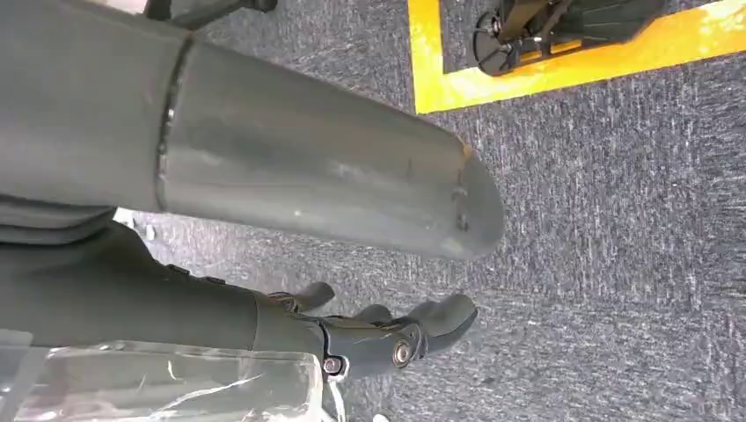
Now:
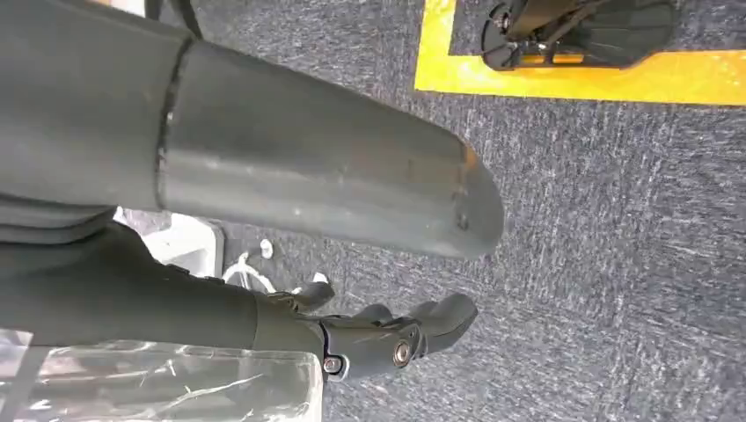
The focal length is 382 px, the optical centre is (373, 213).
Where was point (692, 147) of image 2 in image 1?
[723, 100]
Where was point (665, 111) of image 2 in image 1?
[682, 72]
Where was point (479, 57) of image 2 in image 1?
[475, 68]
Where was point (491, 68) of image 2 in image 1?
[489, 75]
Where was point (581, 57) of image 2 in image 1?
[578, 42]
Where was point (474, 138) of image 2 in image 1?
[488, 147]
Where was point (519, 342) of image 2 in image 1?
[590, 350]
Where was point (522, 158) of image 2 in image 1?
[542, 155]
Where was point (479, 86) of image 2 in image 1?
[481, 96]
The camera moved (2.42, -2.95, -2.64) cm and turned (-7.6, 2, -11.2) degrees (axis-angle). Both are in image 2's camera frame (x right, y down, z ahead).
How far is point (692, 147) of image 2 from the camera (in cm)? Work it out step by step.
Match in image 1: (723, 100)
Lens distortion: small
With the camera's turn undone = (723, 100) rotated by (7.6, -2, 11.2) degrees = (731, 118)
Shift in x = 731 − 692 = 39 px
Pixels from centre = 731 − 373 = 358 px
Depth = (focal length × move right − pixels from centre × move ahead) / shift = (382 × 2.42 − 358 × (-2.64)) / 39 = (924.44 − (-945.12)) / 39 = 1869.56 / 39 = 47.9 cm
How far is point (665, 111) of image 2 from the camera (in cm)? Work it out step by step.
Match in image 1: (682, 72)
Lens distortion: small
With the camera's turn undone = (682, 72) rotated by (7.6, -2, 11.2) degrees = (701, 81)
Shift in x = 701 − 665 = 36 px
Pixels from centre = 701 − 373 = 328 px
Depth = (focal length × move right − pixels from centre × move ahead) / shift = (382 × 2.42 − 328 × (-2.64)) / 36 = (924.44 − (-865.92)) / 36 = 1790.36 / 36 = 49.7 cm
